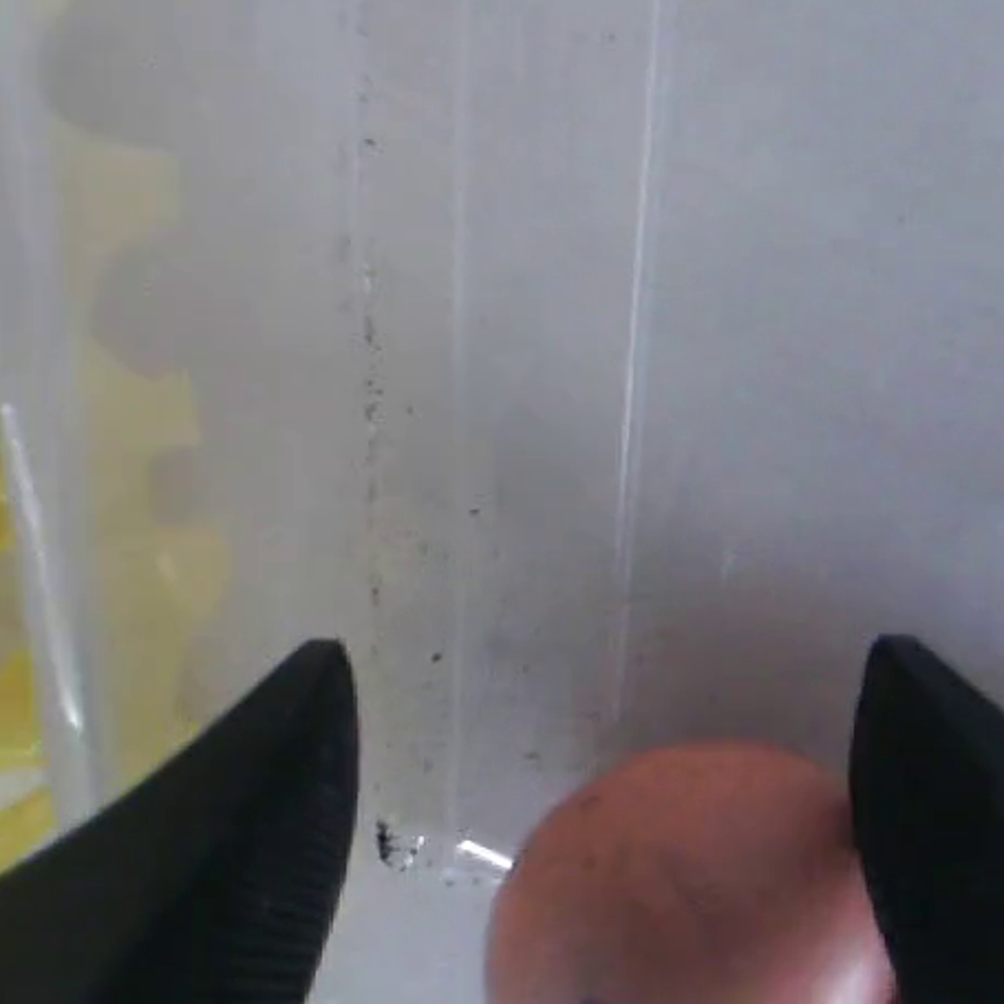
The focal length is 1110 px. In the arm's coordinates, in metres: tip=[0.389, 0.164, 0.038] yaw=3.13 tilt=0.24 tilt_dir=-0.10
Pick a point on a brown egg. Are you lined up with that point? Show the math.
Brown egg: pixel (696, 877)
Where the gripper would land: (672, 594)
Error right in the picture ≈ 0.011 m
Error up in the picture ≈ -0.008 m
Picture right, in the arm's axes = (cos(yaw), sin(yaw)) = (cos(3.13), sin(3.13)) = (-1.000, 0.012)
Picture up, in the arm's axes = (-sin(yaw), cos(yaw)) = (-0.012, -1.000)
Move = error right × picture right + error up × picture up = 0.011 × (-1.000, 0.012) + (-0.008) × (-0.012, -1.000) = (-0.011, 0.008) m
New position = tip + move = (0.389, 0.164) + (-0.011, 0.008) = (0.378, 0.172) m
Distance to move = √((-0.011)² + 0.008²) = 0.014 m
Lined up (within 0.02 m)? 0.014 < 0.02, so yes
